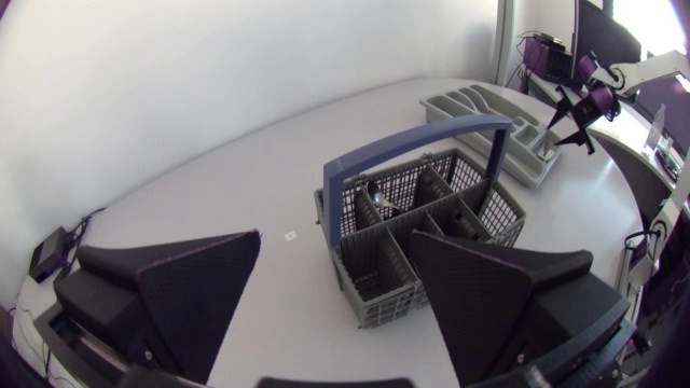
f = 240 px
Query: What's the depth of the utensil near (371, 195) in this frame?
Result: The utensil near (371, 195) sits about 0.292 meters away.
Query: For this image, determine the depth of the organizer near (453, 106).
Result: Approximately 0.574 meters.
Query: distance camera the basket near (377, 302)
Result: It's roughly 0.186 meters from the lens.
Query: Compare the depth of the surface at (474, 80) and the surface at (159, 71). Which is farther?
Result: Looks like the surface at (474, 80).
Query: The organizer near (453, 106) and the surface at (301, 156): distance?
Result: About 0.414 meters, straight-line.
